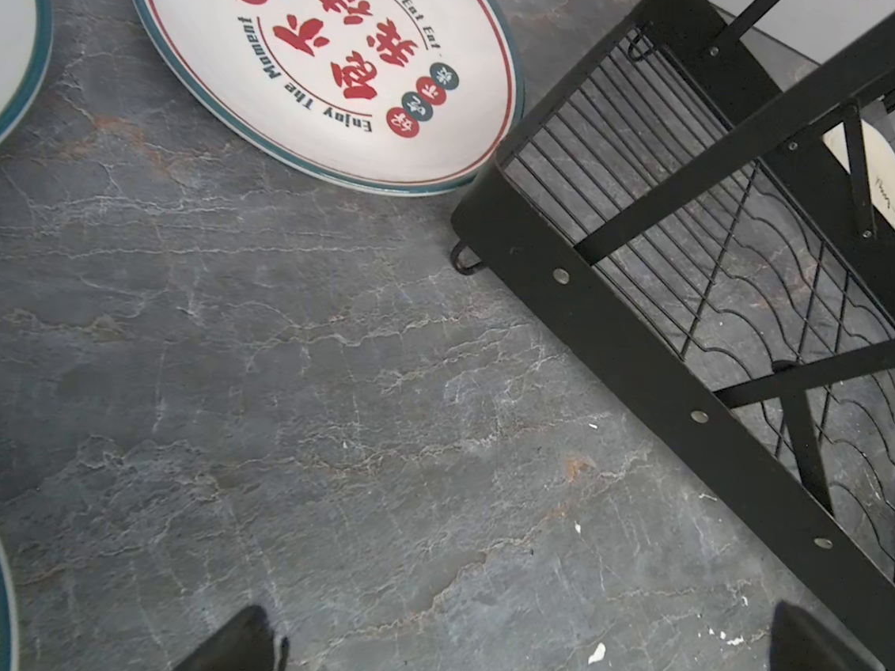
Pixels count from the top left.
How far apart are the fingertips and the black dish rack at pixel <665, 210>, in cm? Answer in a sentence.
The black dish rack at pixel <665, 210> is located 15.4 centimetres from the end effector's fingertips.
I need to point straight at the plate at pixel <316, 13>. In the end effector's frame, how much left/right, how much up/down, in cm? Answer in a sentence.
The sideways and vertical offset from the gripper's axis to the plate at pixel <316, 13> is 11.0 centimetres to the left and 9.9 centimetres up.
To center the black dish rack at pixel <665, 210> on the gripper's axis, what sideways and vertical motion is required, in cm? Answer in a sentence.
In the gripper's own frame, pointing the fingers straight at the black dish rack at pixel <665, 210> calls for a shift of 5.6 centimetres to the right and 3.2 centimetres up.
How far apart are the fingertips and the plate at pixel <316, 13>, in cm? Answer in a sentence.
The plate at pixel <316, 13> is located 30.7 centimetres from the end effector's fingertips.
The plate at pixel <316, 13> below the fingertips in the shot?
No.
